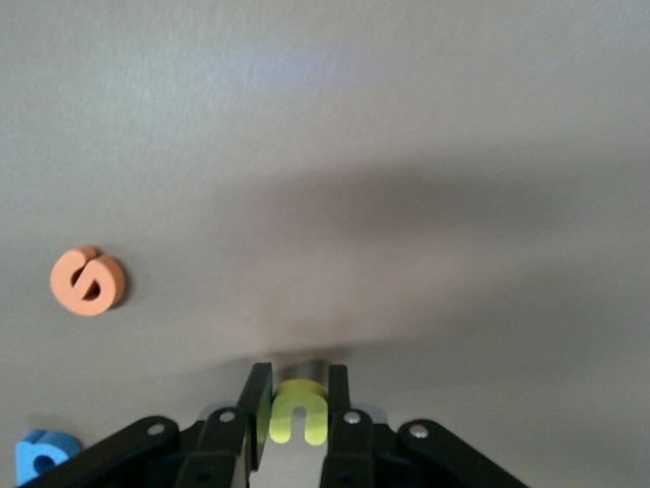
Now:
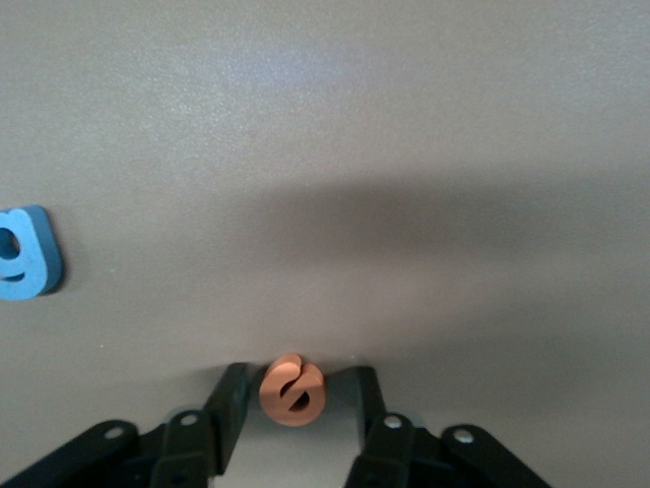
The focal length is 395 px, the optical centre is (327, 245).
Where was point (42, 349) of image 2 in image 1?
out of view
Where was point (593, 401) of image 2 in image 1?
[386, 282]
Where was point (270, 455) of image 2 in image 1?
[85, 353]
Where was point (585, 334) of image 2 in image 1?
[367, 214]
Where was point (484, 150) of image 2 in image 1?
[236, 25]
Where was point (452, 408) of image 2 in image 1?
[249, 296]
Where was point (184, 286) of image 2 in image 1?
out of view
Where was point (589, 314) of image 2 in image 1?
[368, 192]
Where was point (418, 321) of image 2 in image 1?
[201, 208]
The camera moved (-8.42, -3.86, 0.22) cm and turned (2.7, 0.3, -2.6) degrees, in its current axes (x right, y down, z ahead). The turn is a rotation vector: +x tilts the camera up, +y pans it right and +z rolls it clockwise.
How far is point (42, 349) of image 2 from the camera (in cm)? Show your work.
Same point in image 1: out of view, so can't triangulate
Depth by eye ≈ 15.7 cm
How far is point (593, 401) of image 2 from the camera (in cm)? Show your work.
Same point in image 1: (386, 282)
Lens distortion: small
Corrected for the turn = (386, 282) rotated by (-2.7, -0.3, 2.6) degrees = (382, 303)
Disparity in x = 382 − 593 = -211 px
Pixels from centre = 382 − 327 = 55 px
Depth = (focal length × move right − pixels from centre × move ahead) / disparity = (395 × (-8.42) − 55 × 0.22) / (-211) = (-3325.9 − 12.1) / (-211) = -3338 / (-211) = 15.8 cm
